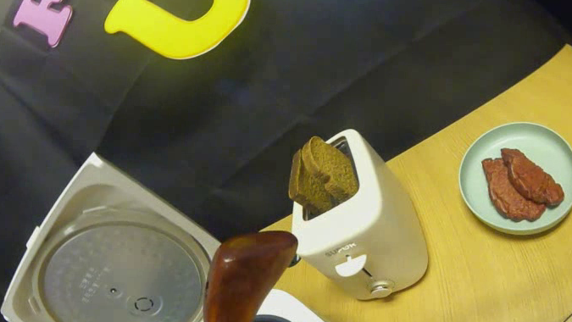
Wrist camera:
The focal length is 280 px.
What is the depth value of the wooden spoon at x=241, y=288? 8.1 centimeters
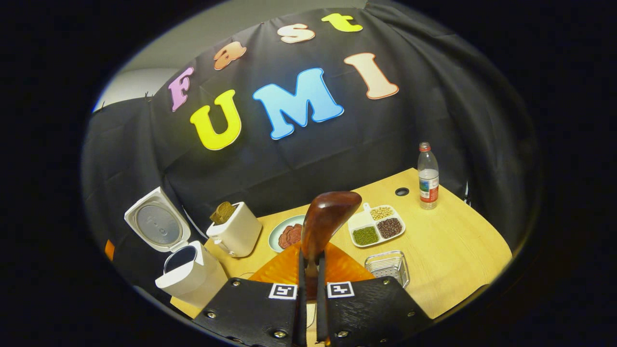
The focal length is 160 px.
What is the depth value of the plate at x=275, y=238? 52.4 centimeters
